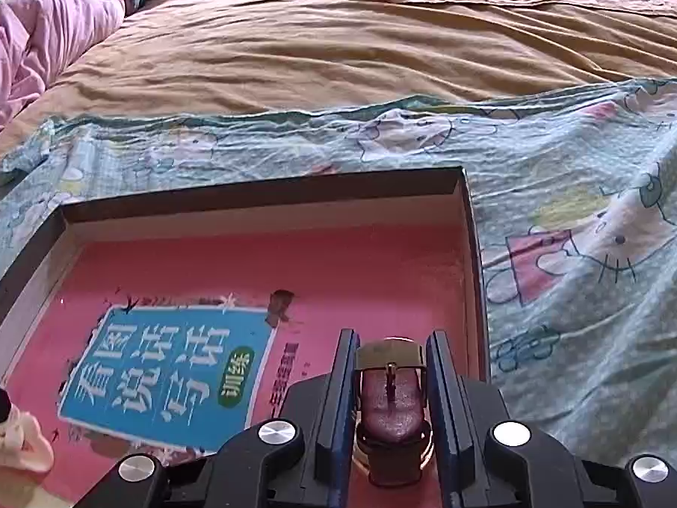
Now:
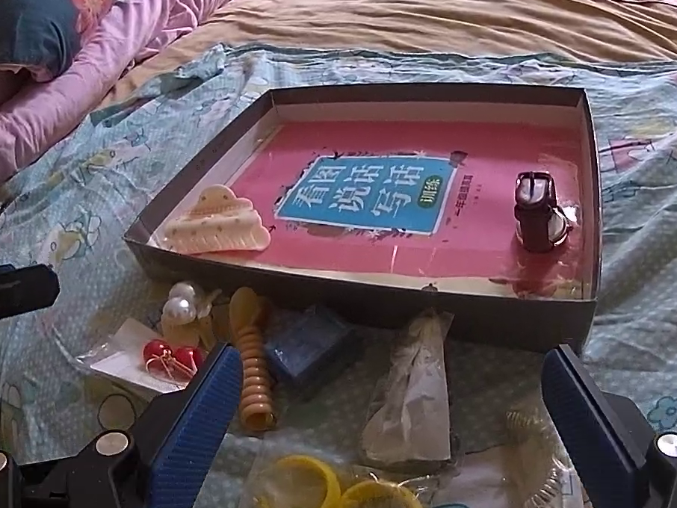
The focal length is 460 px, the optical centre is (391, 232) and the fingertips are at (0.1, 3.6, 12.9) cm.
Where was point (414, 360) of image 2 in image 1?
out of view
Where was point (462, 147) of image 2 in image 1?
[290, 280]
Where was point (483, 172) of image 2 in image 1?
[314, 331]
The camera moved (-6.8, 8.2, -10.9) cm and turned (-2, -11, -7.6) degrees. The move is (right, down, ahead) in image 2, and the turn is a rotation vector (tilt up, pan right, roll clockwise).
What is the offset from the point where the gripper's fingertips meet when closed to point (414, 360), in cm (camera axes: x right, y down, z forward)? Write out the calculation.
In image 1: out of view, so can't triangulate
Depth ≈ 19.8 cm
Right of the camera ≈ 1.0 cm
Down from the camera ≈ 5.7 cm
From the fingertips = (right, down, depth) - fingertips = (1.0, 5.7, 19.8) - (0.1, 3.6, 12.9) = (0.9, 2.1, 6.9) cm
Between the fingers? no
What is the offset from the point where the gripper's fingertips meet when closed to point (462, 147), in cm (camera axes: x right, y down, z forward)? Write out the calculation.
In image 1: (290, 280)
Lens distortion: small
Without the rotation = (290, 280) rotated by (2, 11, 7.6) degrees = (376, 255)
Disparity in y = 255 - 147 = 108 px
Pixels from centre = 255 - 232 = 23 px
Depth = (focal length · move down - pixels from centre · move ahead) / disparity = (460 · 8.2 - 23 · (-10.9)) / 108 = (3772 - (-250.7)) / 108 = 4022.7 / 108 = 37.2 cm
Right of the camera ≈ 5.9 cm
Down from the camera ≈ -7.0 cm
From the fingertips = (right, down, depth) - fingertips = (5.9, -7.0, 37.2) - (0.1, 3.6, 12.9) = (5.8, -10.6, 24.3) cm
Between the fingers? no
